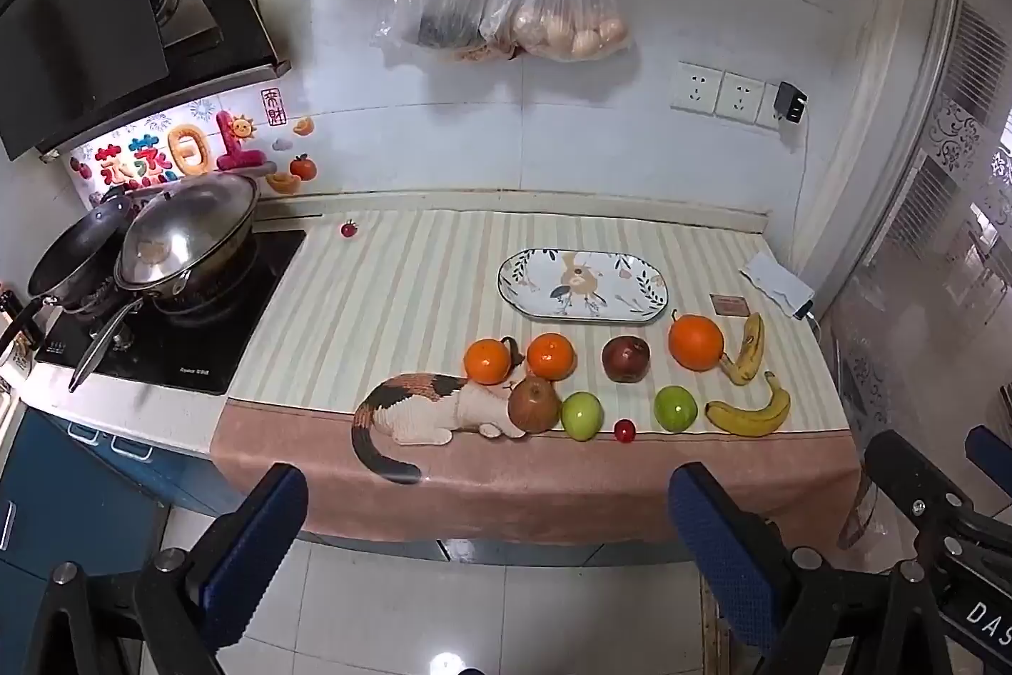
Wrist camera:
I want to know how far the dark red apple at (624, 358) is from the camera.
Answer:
The camera is 55 centimetres from the dark red apple at (624, 358).
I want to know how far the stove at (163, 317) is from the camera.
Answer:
The camera is 69 centimetres from the stove at (163, 317).
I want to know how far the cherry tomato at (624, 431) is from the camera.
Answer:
The camera is 52 centimetres from the cherry tomato at (624, 431).
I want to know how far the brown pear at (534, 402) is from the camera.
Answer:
The camera is 51 centimetres from the brown pear at (534, 402).
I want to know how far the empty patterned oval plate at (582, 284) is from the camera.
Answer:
The camera is 71 centimetres from the empty patterned oval plate at (582, 284).
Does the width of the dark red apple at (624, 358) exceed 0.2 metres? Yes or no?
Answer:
no
